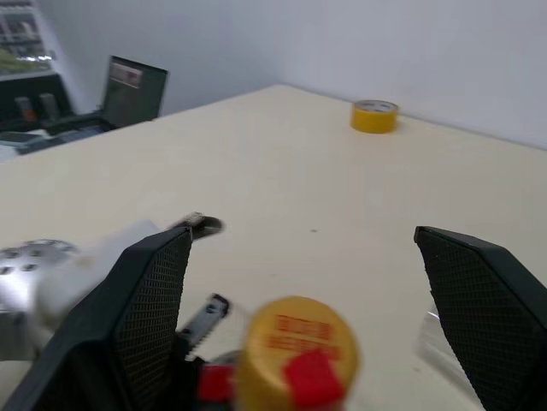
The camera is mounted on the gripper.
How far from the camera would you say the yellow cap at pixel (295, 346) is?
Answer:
10.0 centimeters
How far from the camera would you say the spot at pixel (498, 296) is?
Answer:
6.8 centimeters
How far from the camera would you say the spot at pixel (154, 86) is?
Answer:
80.7 centimeters
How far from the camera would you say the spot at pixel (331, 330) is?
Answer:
10.5 centimeters
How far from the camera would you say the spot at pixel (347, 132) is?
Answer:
59.4 centimeters
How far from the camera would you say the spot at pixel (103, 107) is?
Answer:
91.2 centimeters
